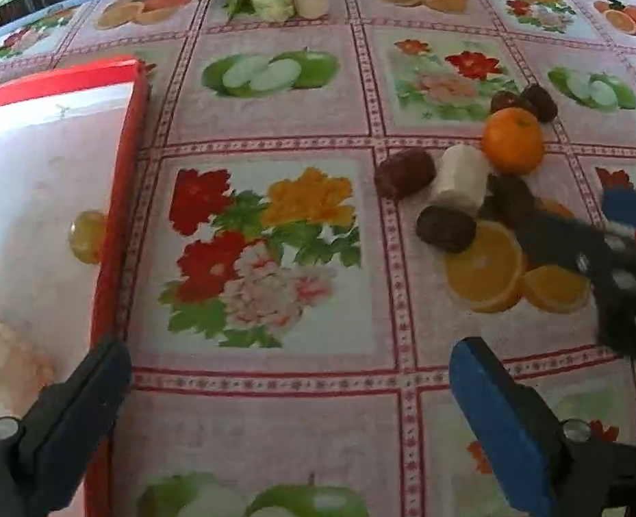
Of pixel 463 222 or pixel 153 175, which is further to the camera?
pixel 153 175

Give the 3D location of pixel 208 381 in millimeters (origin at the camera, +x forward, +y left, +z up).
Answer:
(158, 43, -50)

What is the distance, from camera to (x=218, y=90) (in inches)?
9.25

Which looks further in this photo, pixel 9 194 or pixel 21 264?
pixel 9 194

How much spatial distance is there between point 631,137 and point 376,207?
0.662ft

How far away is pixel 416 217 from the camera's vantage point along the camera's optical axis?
0.194 meters

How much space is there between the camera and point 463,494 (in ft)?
0.451

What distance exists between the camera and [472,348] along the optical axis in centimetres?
10.4

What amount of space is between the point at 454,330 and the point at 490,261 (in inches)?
1.55

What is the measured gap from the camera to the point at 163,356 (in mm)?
162

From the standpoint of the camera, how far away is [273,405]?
154 mm

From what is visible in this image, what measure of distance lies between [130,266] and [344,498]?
135 mm

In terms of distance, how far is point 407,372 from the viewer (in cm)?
16.1

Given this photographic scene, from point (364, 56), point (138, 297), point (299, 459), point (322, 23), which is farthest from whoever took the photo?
point (322, 23)

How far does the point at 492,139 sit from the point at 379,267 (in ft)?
0.296

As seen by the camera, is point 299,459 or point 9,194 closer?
point 299,459

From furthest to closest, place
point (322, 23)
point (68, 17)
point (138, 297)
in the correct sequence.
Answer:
point (68, 17) → point (322, 23) → point (138, 297)

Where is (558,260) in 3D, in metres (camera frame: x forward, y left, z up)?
(0.134, -0.087, -0.002)

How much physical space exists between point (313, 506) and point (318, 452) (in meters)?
0.022

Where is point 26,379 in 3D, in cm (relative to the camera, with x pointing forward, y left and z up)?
(12.9, 11.1, -5.0)

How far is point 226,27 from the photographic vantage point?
270 millimetres

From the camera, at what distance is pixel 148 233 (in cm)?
18.9

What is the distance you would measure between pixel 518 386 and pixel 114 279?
0.492ft
